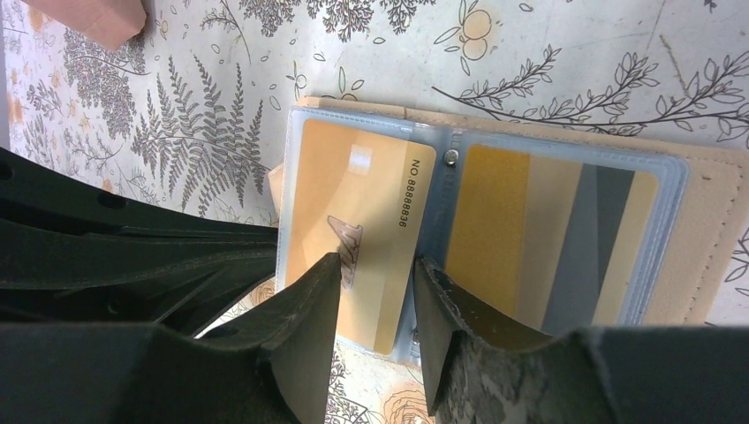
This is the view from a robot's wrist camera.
Operator: Approach-axis distance from fingertips to the glossy yellow credit card @ 362,195, please.
Robot: 20 mm.
Operator: Which direction, left or right, aligns the end effector with the open card holder @ 707,238?
A) left B) right
Robot: B
Operator: How far to the left or right of where the gripper is pointing is the grey-striped credit card @ 548,230?
A) 54 mm to the left B) 54 mm to the right
Robot: B
